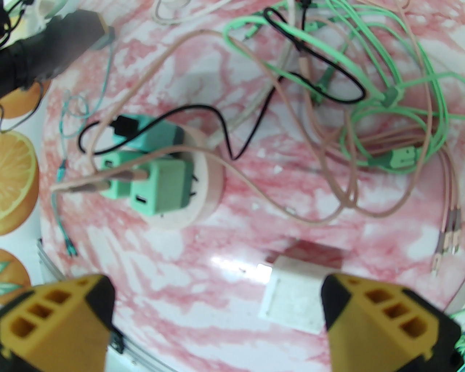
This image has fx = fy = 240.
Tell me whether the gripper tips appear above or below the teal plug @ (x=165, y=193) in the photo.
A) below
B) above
A
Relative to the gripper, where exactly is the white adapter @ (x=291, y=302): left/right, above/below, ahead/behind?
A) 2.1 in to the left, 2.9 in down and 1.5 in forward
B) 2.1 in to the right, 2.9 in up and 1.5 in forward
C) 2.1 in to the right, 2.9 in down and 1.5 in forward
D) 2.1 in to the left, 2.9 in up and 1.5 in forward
C
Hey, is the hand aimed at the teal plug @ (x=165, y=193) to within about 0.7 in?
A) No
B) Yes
A
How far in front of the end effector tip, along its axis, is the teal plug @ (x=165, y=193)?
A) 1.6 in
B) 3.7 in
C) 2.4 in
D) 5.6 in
B
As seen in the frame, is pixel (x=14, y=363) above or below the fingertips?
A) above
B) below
B
